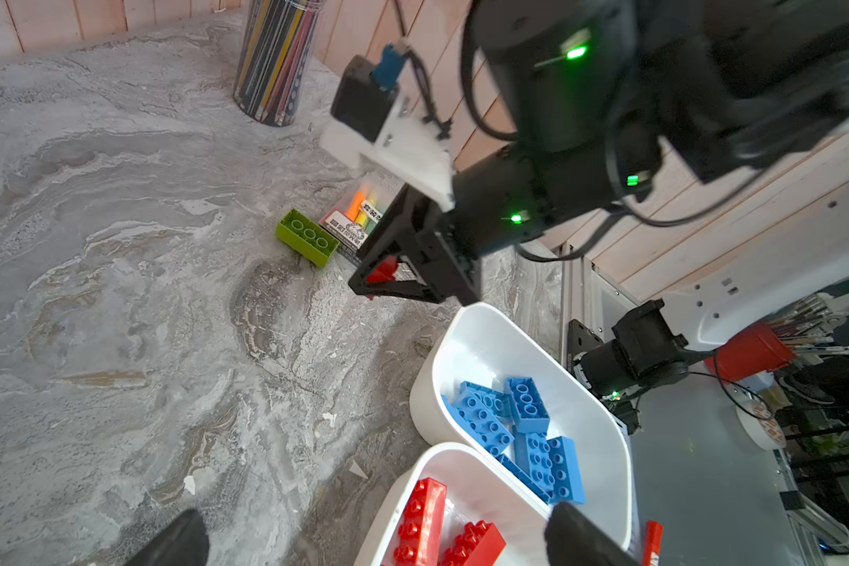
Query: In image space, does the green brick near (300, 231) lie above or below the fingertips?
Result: The green brick near (300, 231) appears above the fingertips in the photo.
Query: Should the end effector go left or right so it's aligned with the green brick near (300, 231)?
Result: It's left for the green brick near (300, 231).
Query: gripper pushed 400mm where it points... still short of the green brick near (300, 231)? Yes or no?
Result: no
